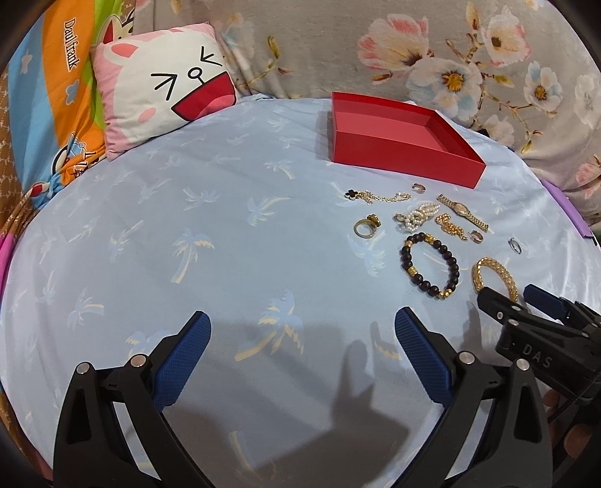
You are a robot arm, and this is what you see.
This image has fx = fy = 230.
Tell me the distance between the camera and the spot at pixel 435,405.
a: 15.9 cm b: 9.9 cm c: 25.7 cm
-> b
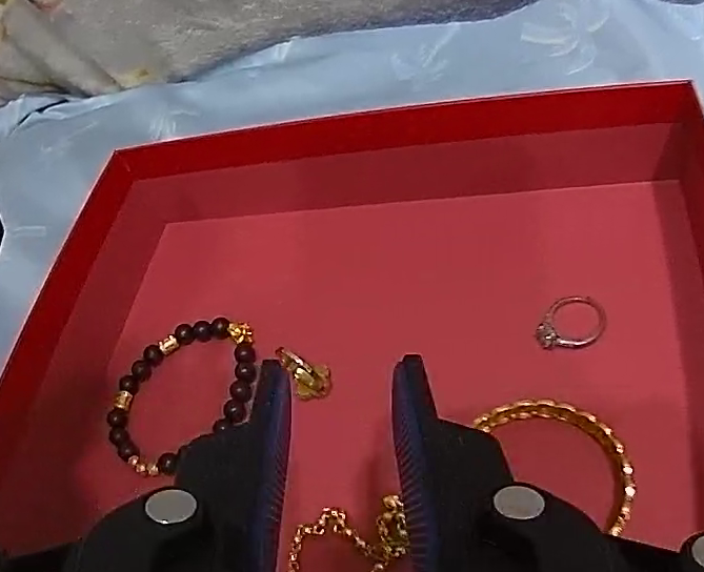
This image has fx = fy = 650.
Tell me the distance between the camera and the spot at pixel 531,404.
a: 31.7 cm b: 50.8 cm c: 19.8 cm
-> c
